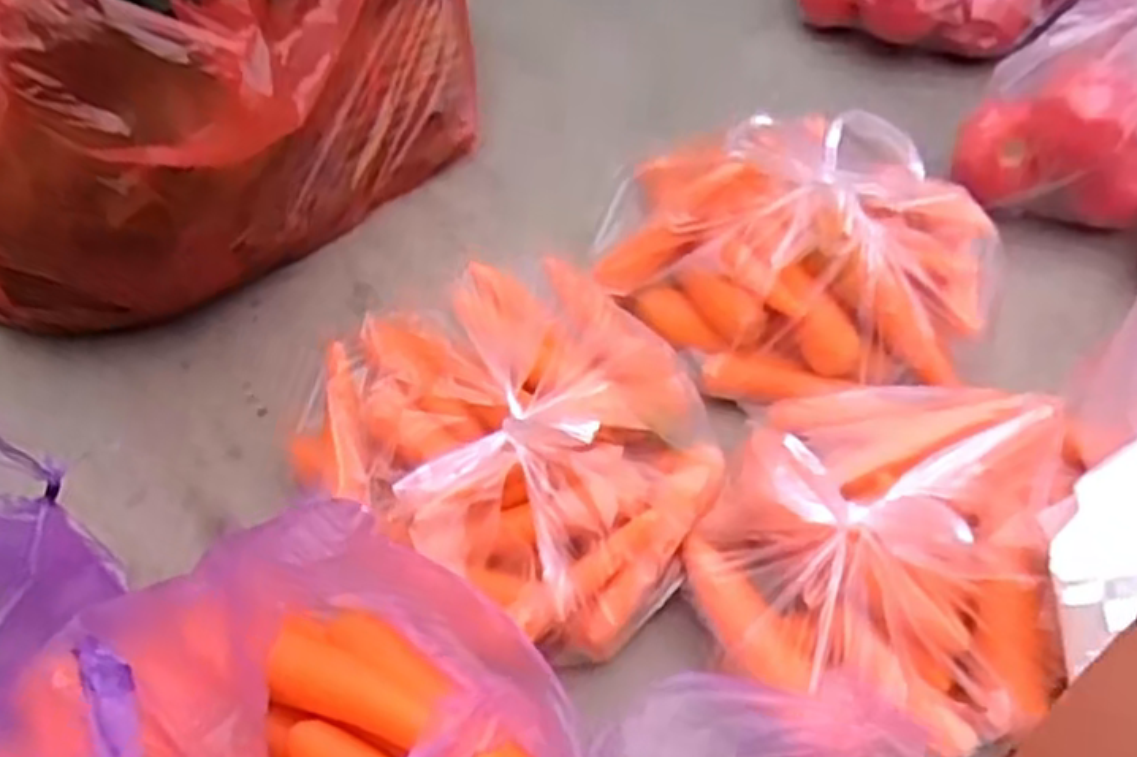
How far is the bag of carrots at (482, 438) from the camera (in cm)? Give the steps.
Edges: (332, 343), (677, 588)
Actual span ~ 27.8 cm
Apparent span = sqrt((677 - 332)**2 + (588 - 343)**2) = 423 px
Focal length ~ 1040 px
Depth = focal length * actual span / apparent span = 1040 * 27.8 / 423 = 68.3 cm
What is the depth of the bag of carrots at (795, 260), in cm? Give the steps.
Edges: (597, 257), (994, 257)
Actual span ~ 27.3 cm
Apparent span = 994 - 597 = 397 px
Depth = focal length * actual span / apparent span = 1040 * 27.3 / 397 = 71.5 cm
